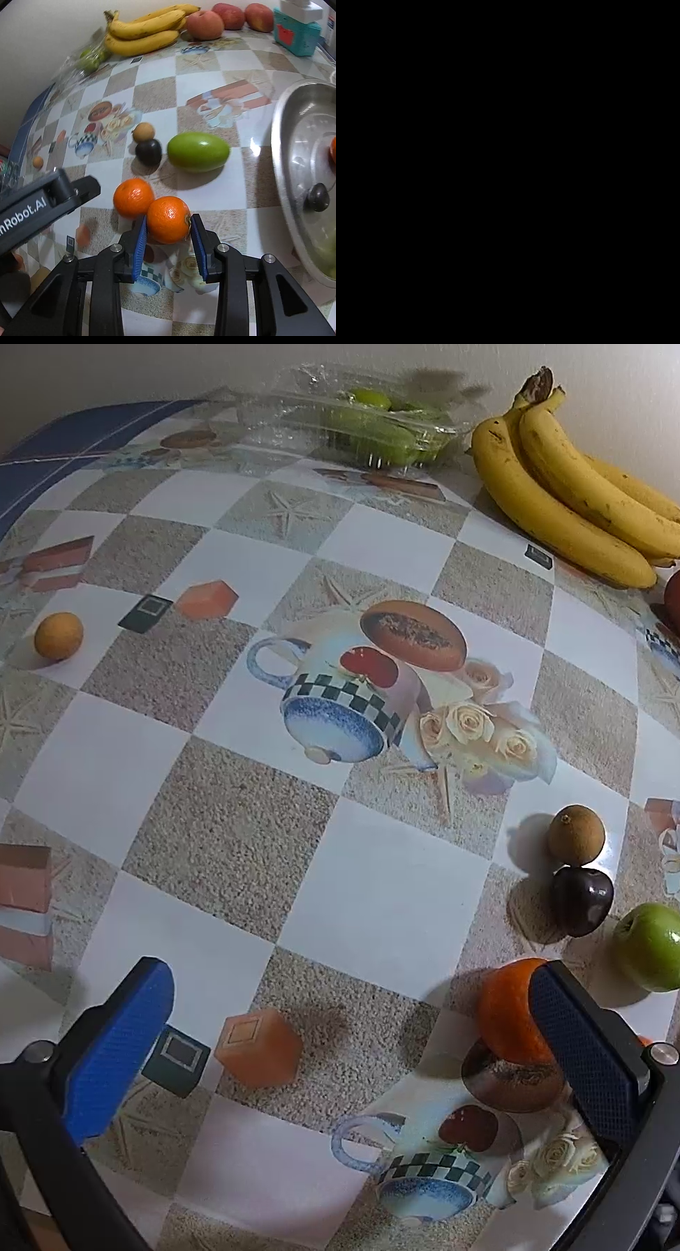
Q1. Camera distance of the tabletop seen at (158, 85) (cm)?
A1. ~21.2 cm

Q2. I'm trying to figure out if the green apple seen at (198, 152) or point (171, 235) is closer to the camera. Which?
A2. point (171, 235)

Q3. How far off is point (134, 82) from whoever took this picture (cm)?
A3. ~23.3 cm

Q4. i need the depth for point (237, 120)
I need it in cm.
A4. ~15.9 cm

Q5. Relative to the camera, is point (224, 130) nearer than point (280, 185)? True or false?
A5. false

